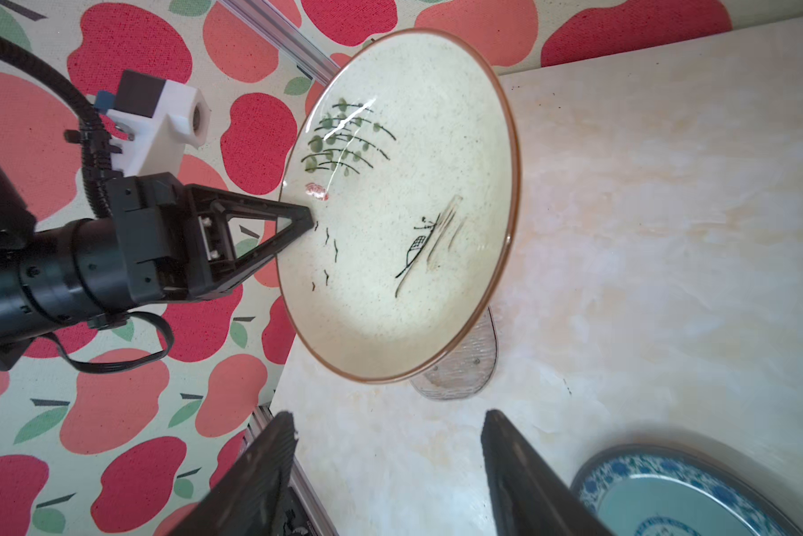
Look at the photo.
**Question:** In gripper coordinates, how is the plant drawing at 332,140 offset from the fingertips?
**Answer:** 3.7cm to the left; 6.0cm up; 16.5cm forward

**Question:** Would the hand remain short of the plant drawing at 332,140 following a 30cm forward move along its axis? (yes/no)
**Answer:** No

